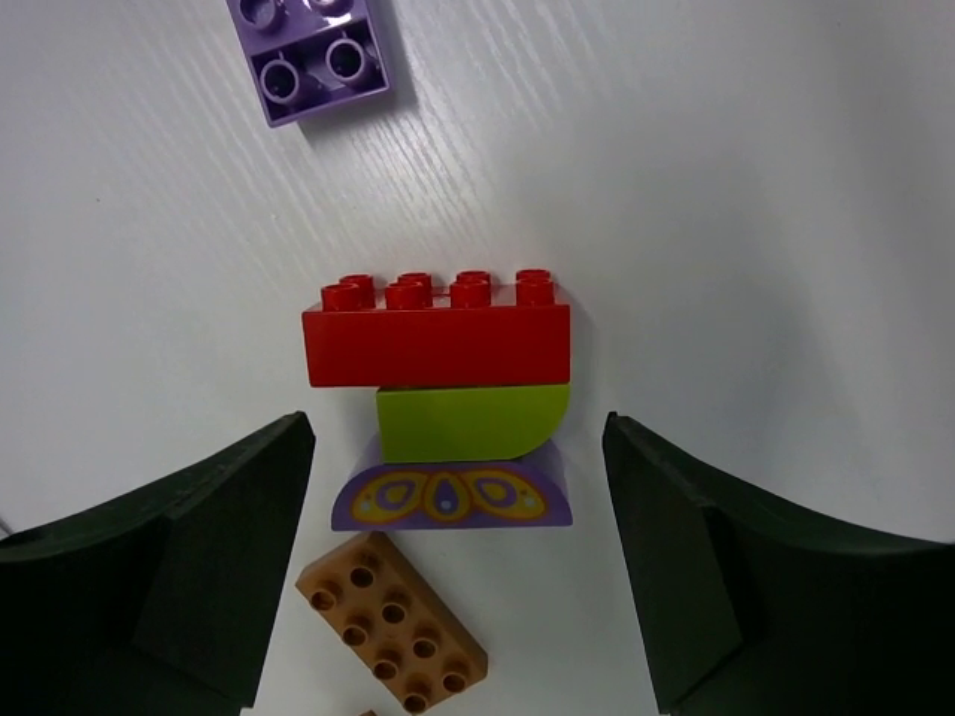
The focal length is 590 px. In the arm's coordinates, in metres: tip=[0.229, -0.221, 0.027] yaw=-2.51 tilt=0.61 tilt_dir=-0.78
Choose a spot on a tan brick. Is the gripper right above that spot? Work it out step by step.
Tan brick: at (391, 619)
Where the gripper would land: (456, 431)
Error right in the picture ~ -0.025 m
Error up in the picture ~ -0.072 m
Picture right, in the arm's axes = (cos(yaw), sin(yaw)) = (cos(-2.51), sin(-2.51)) = (-0.807, -0.590)
Picture up, in the arm's axes = (-sin(yaw), cos(yaw)) = (0.590, -0.807)
Move = error right * picture right + error up * picture up = -0.025 * (-0.807, -0.590) + (-0.072) * (0.590, -0.807) = (-0.022, 0.073) m
Target = tip + move = (0.229, -0.221) + (-0.022, 0.073) = (0.207, -0.148) m
Distance to move = sqrt((-0.022)**2 + 0.073**2) = 0.076 m
Lined up (within 0.02 m)? 0.076 >= 0.02, so no
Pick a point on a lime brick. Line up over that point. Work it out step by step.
Lime brick: at (470, 421)
Where the gripper would land: (456, 431)
Error right in the picture ~ 0.004 m
Error up in the picture ~ 0.004 m
Picture right, in the arm's axes = (cos(yaw), sin(yaw)) = (cos(-2.51), sin(-2.51)) = (-0.807, -0.590)
Picture up, in the arm's axes = (-sin(yaw), cos(yaw)) = (0.590, -0.807)
Move = error right * picture right + error up * picture up = 0.004 * (-0.807, -0.590) + 0.004 * (0.590, -0.807) = (-0.001, -0.006) m
Target = tip + move = (0.229, -0.221) + (-0.001, -0.006) = (0.228, -0.227) m
Distance to move = sqrt((-0.001)**2 + (-0.006)**2) = 0.006 m
Lined up to begin with (within 0.02 m)? 0.006 < 0.02, so yes
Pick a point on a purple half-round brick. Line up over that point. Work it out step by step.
Purple half-round brick: at (452, 497)
Where the gripper would land: (456, 431)
Error right in the picture ~ 0.000 m
Error up in the picture ~ -0.017 m
Picture right, in the arm's axes = (cos(yaw), sin(yaw)) = (cos(-2.51), sin(-2.51)) = (-0.807, -0.590)
Picture up, in the arm's axes = (-sin(yaw), cos(yaw)) = (0.590, -0.807)
Move = error right * picture right + error up * picture up = 0.000 * (-0.807, -0.590) + (-0.017) * (0.590, -0.807) = (-0.010, 0.014) m
Target = tip + move = (0.229, -0.221) + (-0.010, 0.014) = (0.219, -0.207) m
Distance to move = sqrt((-0.010)**2 + 0.014**2) = 0.017 m
Lined up to begin with (within 0.02 m)? 0.017 < 0.02, so yes
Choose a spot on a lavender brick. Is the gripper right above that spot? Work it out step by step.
Lavender brick: at (311, 52)
Where the gripper would land: (456, 431)
Error right in the picture ~ -0.033 m
Error up in the picture ~ 0.090 m
Picture right, in the arm's axes = (cos(yaw), sin(yaw)) = (cos(-2.51), sin(-2.51)) = (-0.807, -0.590)
Picture up, in the arm's axes = (-sin(yaw), cos(yaw)) = (0.590, -0.807)
Move = error right * picture right + error up * picture up = -0.033 * (-0.807, -0.590) + 0.090 * (0.590, -0.807) = (0.080, -0.053) m
Target = tip + move = (0.229, -0.221) + (0.080, -0.053) = (0.309, -0.274) m
Distance to move = sqrt(0.080**2 + (-0.053)**2) = 0.096 m
Lined up (within 0.02 m)? 0.096 >= 0.02, so no
